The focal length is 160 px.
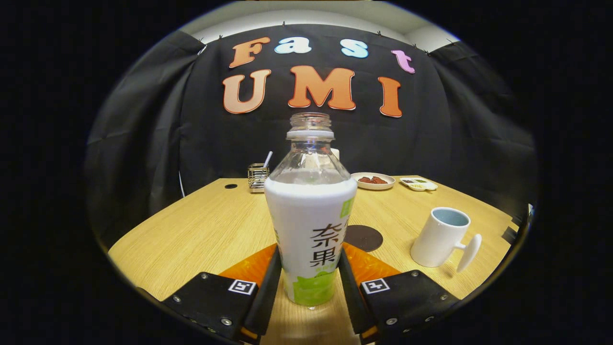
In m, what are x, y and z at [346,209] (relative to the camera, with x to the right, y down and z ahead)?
(0.022, 0.021, 0.091)

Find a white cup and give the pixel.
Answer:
(440, 237)

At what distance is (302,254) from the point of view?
97 mm

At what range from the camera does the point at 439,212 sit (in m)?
0.19

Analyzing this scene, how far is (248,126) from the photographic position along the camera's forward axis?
2.292 ft

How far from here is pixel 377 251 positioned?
0.23 m

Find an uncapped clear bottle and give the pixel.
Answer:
(311, 215)

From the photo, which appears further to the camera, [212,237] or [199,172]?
[199,172]

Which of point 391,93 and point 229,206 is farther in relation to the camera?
point 391,93

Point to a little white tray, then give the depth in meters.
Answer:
(418,184), 0.521 meters

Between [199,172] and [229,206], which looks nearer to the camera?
[229,206]

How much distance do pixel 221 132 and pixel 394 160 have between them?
0.96 meters

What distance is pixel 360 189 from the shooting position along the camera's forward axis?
52.4 cm

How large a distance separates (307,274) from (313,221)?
0.06 metres

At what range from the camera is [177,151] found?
606mm

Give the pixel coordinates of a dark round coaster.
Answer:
(364, 238)

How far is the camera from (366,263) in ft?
0.33

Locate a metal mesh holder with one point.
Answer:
(257,177)

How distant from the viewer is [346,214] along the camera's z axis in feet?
0.31

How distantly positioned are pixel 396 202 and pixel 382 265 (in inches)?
14.63

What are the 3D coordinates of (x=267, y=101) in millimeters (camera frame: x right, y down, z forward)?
(-210, -433, 665)

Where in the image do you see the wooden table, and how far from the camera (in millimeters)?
(201, 230), 270 millimeters

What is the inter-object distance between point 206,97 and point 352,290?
1024mm
